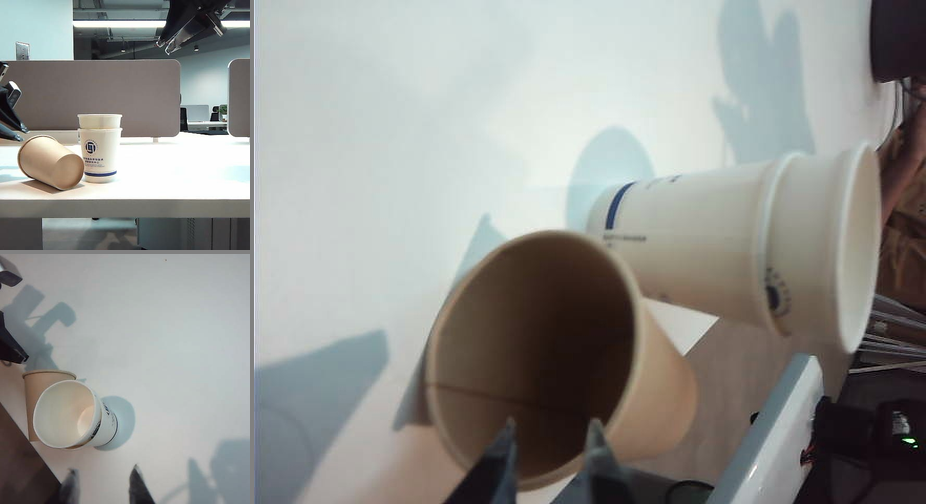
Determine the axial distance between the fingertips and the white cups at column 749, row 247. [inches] 3.2
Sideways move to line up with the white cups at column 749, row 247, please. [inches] right 2.4
